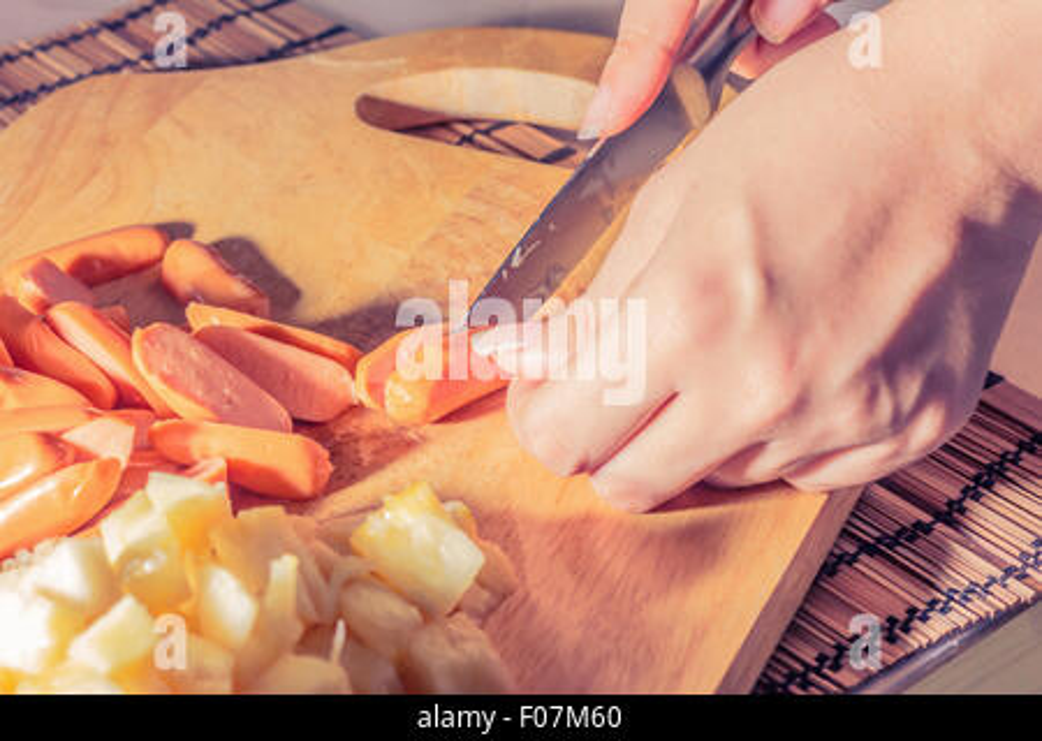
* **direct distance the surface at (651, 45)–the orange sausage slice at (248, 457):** 15.7 cm
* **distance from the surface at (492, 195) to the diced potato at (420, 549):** 17.0 cm
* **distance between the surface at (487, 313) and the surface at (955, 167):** 13.2 cm
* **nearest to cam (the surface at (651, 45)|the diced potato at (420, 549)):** the diced potato at (420, 549)
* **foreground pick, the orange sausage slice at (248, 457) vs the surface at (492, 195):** the orange sausage slice at (248, 457)
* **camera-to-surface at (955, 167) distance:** 45.5 cm
